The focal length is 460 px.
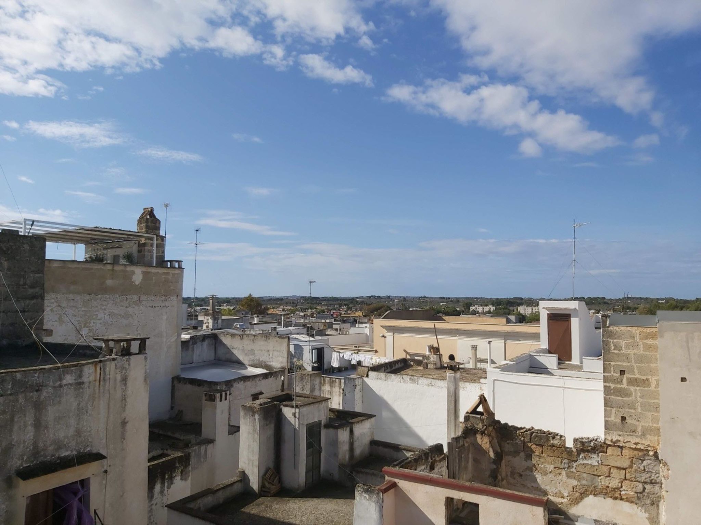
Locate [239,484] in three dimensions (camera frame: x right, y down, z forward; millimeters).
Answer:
(-2829, 5680, 11828)

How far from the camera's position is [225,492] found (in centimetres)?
1139

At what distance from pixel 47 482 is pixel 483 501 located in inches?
244

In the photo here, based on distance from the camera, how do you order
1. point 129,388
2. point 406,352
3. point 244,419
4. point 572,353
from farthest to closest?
1. point 406,352
2. point 572,353
3. point 244,419
4. point 129,388

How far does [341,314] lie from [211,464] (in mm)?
65955

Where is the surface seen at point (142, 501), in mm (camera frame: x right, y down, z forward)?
(-3504, 4022, 7789)

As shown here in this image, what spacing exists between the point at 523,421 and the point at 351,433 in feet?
17.7

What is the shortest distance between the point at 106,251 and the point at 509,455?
1767 centimetres

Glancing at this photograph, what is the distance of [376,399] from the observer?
19750 mm

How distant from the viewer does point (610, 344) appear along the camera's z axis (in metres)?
8.20

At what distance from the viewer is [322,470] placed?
1310cm

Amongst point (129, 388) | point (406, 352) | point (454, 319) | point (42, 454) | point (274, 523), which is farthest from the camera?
point (454, 319)

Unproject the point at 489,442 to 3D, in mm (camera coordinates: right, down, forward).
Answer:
(2878, 3726, 9555)

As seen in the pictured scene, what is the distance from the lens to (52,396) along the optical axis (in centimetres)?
657

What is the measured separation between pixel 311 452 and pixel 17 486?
7.74 m

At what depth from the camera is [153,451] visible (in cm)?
1258

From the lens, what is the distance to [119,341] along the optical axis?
7551mm

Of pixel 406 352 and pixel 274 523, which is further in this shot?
pixel 406 352

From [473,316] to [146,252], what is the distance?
34.7m

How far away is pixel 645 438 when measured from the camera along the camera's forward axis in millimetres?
7895

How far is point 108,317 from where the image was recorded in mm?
15438

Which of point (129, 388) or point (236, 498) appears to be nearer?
point (129, 388)

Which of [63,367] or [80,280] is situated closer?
[63,367]
